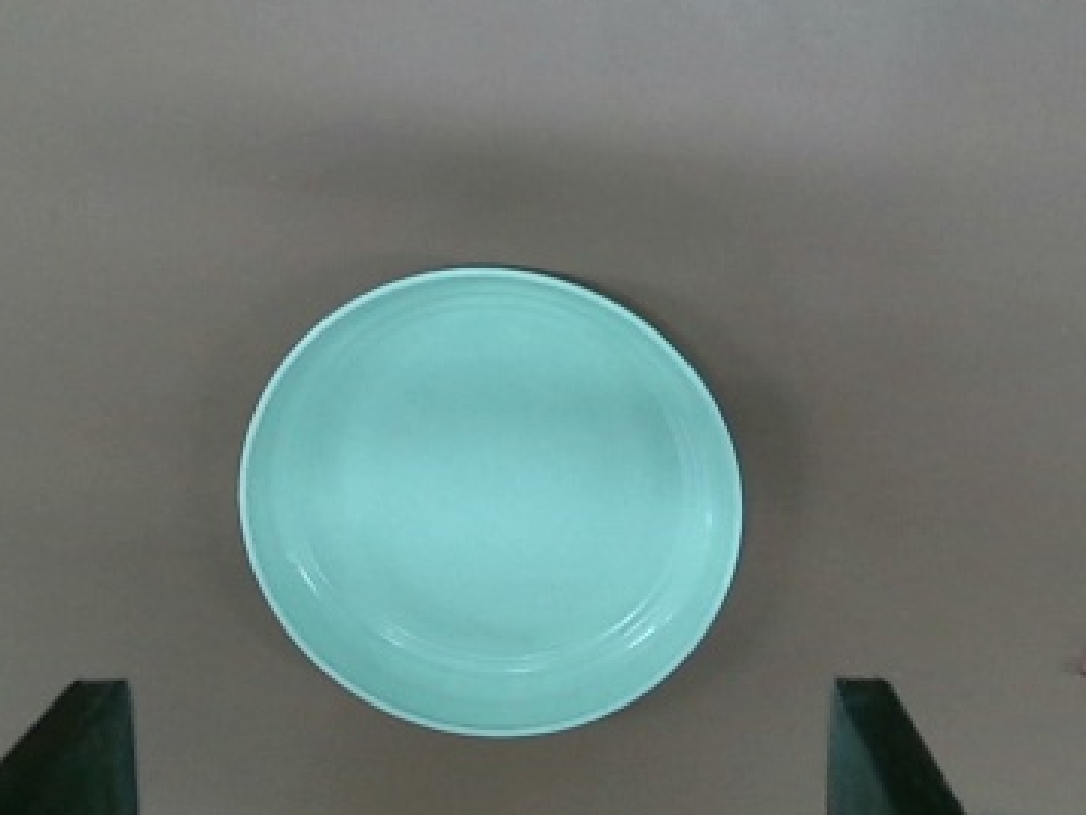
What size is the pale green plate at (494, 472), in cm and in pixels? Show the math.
True size: about 19.7 cm
Edge pixels: (241, 501), (740, 501)
Size in the image = 740 - 241 = 499 px
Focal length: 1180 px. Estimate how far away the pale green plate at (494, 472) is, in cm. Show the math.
Depth = focal length * true size / size in the image = 1180 * 19.7 / 499 = 46.6 cm
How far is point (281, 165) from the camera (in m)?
0.46
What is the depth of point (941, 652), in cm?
49.1
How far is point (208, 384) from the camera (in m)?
0.48
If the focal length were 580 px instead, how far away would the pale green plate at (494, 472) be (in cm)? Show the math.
Depth = focal length * true size / size in the image = 580 * 19.7 / 499 = 22.9 cm
